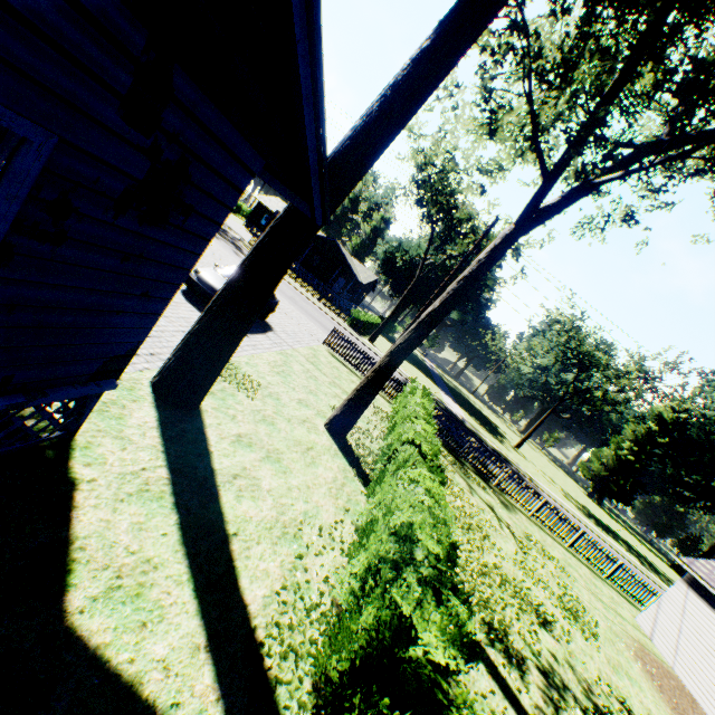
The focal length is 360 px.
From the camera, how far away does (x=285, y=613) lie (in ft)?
15.8

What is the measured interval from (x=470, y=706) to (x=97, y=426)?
225 inches

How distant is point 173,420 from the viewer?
6582 mm

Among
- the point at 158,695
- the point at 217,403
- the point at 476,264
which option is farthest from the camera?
the point at 476,264

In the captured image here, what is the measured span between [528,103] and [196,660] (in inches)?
474

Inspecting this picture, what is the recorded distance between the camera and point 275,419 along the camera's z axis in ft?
30.4

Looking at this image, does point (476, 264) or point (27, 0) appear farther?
point (476, 264)

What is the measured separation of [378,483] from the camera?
8.67m

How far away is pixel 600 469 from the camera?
6384 cm

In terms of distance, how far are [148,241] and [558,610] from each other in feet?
48.0

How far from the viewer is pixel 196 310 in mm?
11977

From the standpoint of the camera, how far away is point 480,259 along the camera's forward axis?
998 centimetres

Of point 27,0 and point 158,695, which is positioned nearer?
point 27,0

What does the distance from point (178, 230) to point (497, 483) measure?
20.6 meters

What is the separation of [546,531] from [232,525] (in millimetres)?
19869

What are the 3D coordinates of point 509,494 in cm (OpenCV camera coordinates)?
(847, 760, 1986)

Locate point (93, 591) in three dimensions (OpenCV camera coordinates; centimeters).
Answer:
(-266, 236, 361)

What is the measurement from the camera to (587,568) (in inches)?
733

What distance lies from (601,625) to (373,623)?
46.0 ft

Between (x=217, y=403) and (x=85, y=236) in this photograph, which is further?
(x=217, y=403)

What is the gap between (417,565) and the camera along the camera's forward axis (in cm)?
464

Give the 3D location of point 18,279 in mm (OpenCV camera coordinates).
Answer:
(-2688, -616, 2834)

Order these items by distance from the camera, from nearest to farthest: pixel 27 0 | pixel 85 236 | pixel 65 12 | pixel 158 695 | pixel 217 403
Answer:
1. pixel 27 0
2. pixel 65 12
3. pixel 85 236
4. pixel 158 695
5. pixel 217 403
